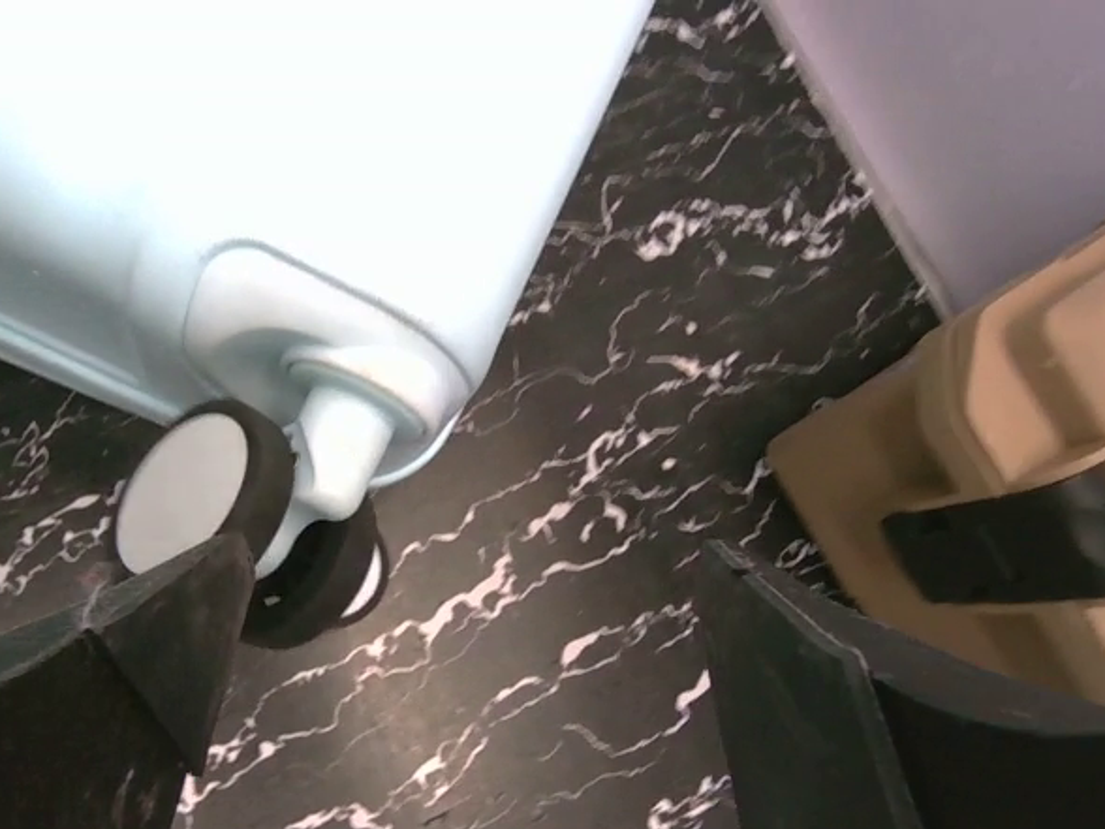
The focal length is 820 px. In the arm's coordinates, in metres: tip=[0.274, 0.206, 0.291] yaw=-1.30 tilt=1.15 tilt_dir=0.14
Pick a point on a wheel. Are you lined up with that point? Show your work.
Wheel: at (213, 478)
Going straight down, the gripper lands at: (330, 635)
Gap right in the picture ≈ -0.049 m
Gap up in the picture ≈ 0.026 m
Picture right, in the arm's axes = (cos(yaw), sin(yaw)) = (cos(-1.30), sin(-1.30)) = (0.267, -0.964)
Picture up, in the arm's axes = (-sin(yaw), cos(yaw)) = (0.964, 0.267)
Move = gap right × picture right + gap up × picture up = -0.049 × (0.267, -0.964) + 0.026 × (0.964, 0.267) = (0.012, 0.054) m
Goal = tip + move = (0.274, 0.206) + (0.012, 0.054) = (0.286, 0.260) m
Length of the move = √(0.012² + 0.054²) = 0.055 m
Lined up (within 0.02 m)? 0.055 ≥ 0.02, so no
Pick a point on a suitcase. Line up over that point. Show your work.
Suitcase: at (202, 202)
Going straight down, the gripper lands at: (330, 635)
Gap right in the picture ≈ -0.055 m
Gap up in the picture ≈ 0.087 m
Picture right, in the arm's axes = (cos(yaw), sin(yaw)) = (cos(-1.30), sin(-1.30)) = (0.267, -0.964)
Picture up, in the arm's axes = (-sin(yaw), cos(yaw)) = (0.964, 0.267)
Move = gap right × picture right + gap up × picture up = -0.055 × (0.267, -0.964) + 0.087 × (0.964, 0.267) = (0.069, 0.076) m
Goal = tip + move = (0.274, 0.206) + (0.069, 0.076) = (0.343, 0.282) m
Length of the move = √(0.069² + 0.076²) = 0.103 m
Already lined up (within 0.02 m)? 0.103 ≥ 0.02, so no
